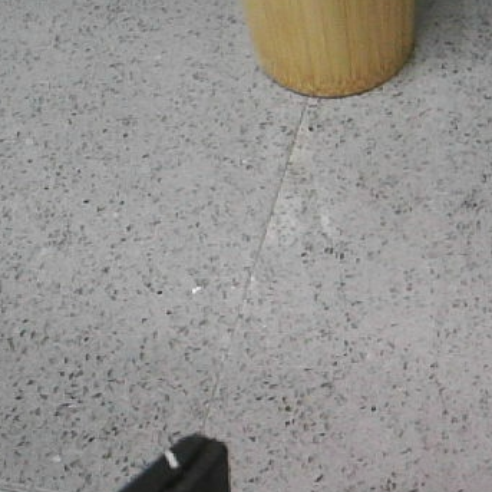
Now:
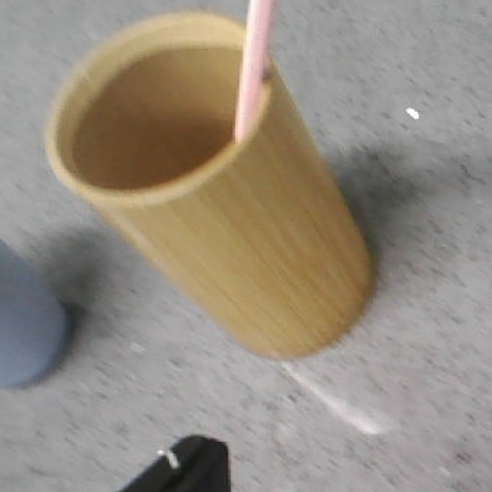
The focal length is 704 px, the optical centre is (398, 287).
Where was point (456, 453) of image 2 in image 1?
[466, 204]
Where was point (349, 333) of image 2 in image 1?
[380, 88]
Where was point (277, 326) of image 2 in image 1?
[324, 39]
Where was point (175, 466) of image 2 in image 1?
on the gripper
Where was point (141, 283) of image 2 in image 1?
[172, 2]
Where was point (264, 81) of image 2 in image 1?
out of view
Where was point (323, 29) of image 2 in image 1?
out of view
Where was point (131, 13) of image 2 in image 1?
out of view
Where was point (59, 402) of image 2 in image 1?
[65, 86]
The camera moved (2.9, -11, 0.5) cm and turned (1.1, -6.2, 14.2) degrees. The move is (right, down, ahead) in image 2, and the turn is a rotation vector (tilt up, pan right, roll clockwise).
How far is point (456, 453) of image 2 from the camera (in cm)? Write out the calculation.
Same point in image 1: (466, 204)
Lens distortion: small
Without the rotation = (466, 204) rotated by (-1.1, 6.2, -14.2) degrees = (522, 193)
Shift in y = 193 - 453 = -260 px
Pixels from centre = 193 - 287 = -94 px
Depth = (focal length · move down - pixels from centre · move ahead) / shift = (704 · (-11) - (-94) · 0.5) / (-260) = (-7744 - (-47)) / (-260) = -7697 / (-260) = 29.6 cm
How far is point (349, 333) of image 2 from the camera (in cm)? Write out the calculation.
Same point in image 1: (380, 88)
Lens distortion: small
Without the rotation = (380, 88) rotated by (-1.1, 6.2, -14.2) degrees = (409, 104)
Shift in y = 104 - 333 = -229 px
Pixels from centre = 104 - 287 = -183 px
Depth = (focal length · move down - pixels from centre · move ahead) / shift = (704 · (-11) - (-183) · 0.5) / (-229) = (-7744 - (-91.5)) / (-229) = -7652.5 / (-229) = 33.4 cm
